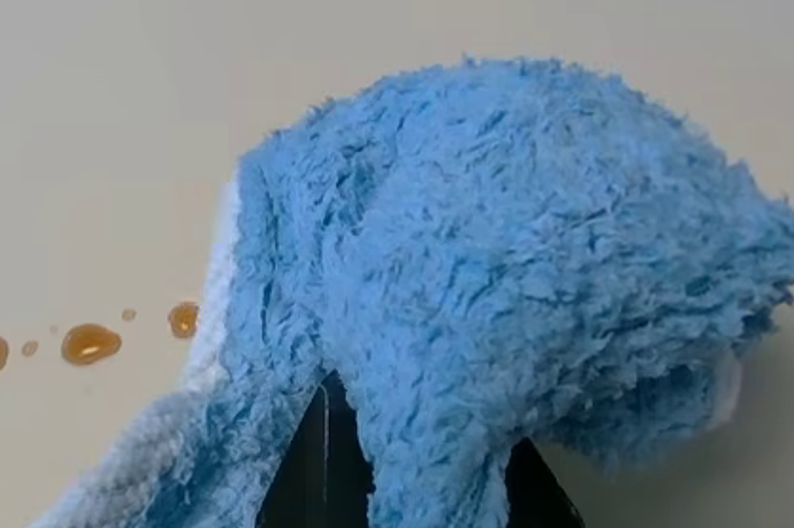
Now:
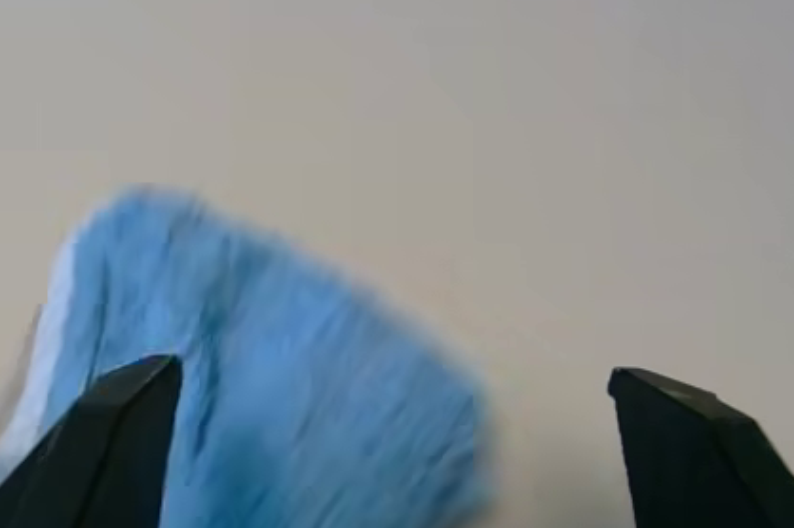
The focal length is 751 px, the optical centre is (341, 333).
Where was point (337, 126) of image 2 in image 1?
[737, 80]
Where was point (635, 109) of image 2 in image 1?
out of view
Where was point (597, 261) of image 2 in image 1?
out of view
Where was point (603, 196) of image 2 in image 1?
out of view
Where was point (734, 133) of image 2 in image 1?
out of view
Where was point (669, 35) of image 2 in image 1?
out of view
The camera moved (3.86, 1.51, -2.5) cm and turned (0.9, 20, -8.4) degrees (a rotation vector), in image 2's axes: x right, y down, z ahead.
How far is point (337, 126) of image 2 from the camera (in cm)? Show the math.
In image 1: (737, 80)
Lens distortion: small
Without the rotation = (737, 80) rotated by (-0.9, -20, 8.4) degrees = (471, 156)
Parallax in x = 471 − 337 = 134 px
Pixels from centre = 471 − 341 = 130 px
Depth = (focal length × move right − pixels from centre × move ahead) ÷ parallax = (751 × 3.86 − 130 × (-2.5)) ÷ 134 = (2898.86 − (-325)) ÷ 134 = 3223.86 ÷ 134 = 24.1 cm
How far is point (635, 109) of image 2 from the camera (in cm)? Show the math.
In image 1: out of view, so can't triangulate
Depth by eye ≈ 25.0 cm
